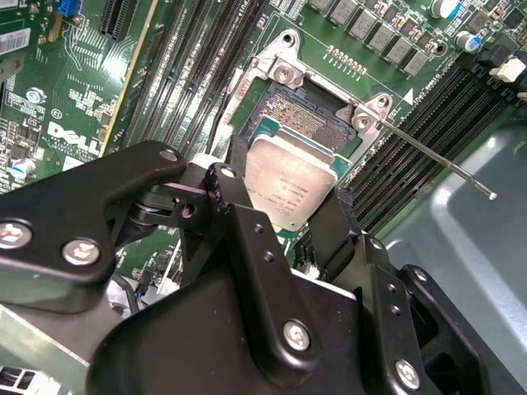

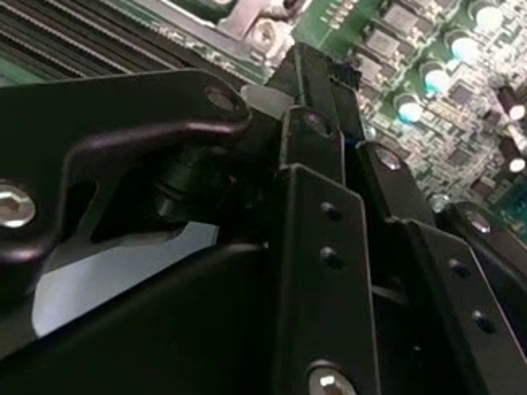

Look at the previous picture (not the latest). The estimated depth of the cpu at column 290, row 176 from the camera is 0.144 meters.
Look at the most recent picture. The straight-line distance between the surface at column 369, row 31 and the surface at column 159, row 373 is 0.165 meters.
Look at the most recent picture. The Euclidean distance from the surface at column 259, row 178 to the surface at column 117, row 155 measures 0.028 meters.
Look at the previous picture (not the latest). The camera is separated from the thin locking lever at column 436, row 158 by 0.123 meters.
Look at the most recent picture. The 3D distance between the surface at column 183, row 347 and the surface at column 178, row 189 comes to 0.040 meters.
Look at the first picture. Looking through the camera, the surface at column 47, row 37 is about 0.129 meters away.
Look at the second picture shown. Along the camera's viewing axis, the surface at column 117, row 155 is 0.093 meters out.
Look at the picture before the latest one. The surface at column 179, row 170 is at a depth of 0.104 meters.
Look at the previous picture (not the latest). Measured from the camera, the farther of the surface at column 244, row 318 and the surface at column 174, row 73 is the surface at column 174, row 73.
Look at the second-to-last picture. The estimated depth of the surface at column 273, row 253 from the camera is 0.081 meters.
